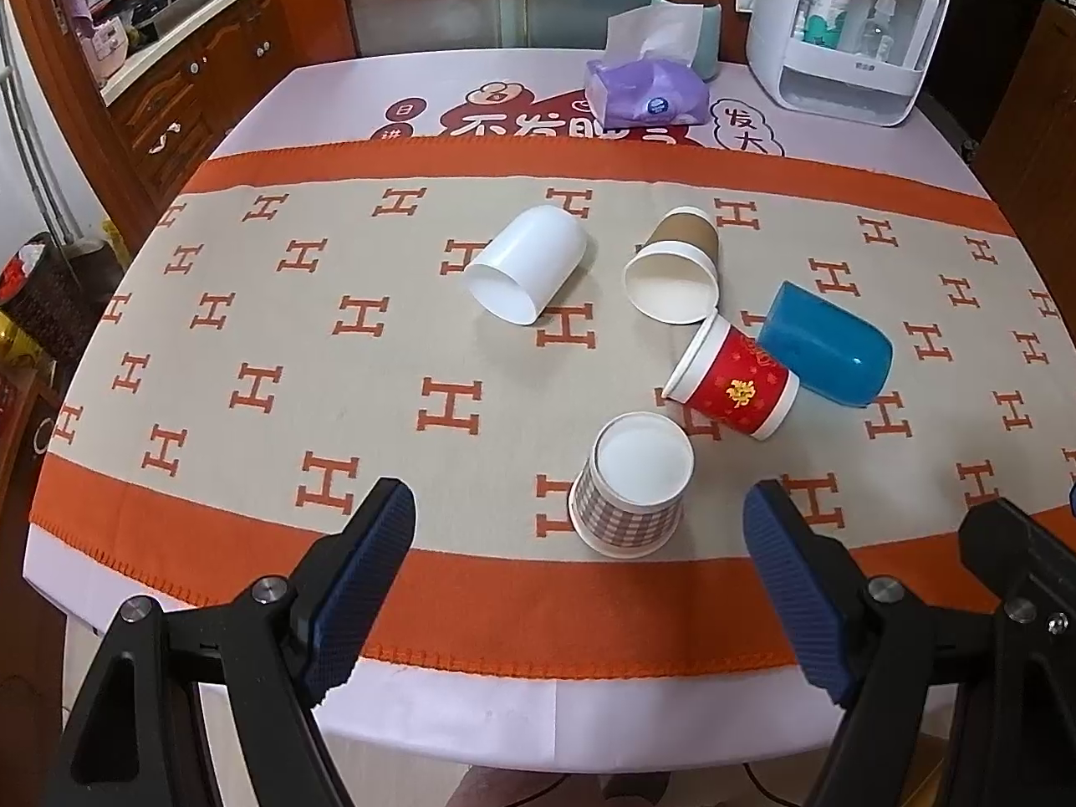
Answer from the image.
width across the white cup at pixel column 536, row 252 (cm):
6
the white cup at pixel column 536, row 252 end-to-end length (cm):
10
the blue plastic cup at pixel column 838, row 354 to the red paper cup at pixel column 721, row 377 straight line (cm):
10
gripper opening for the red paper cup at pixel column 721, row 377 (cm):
6
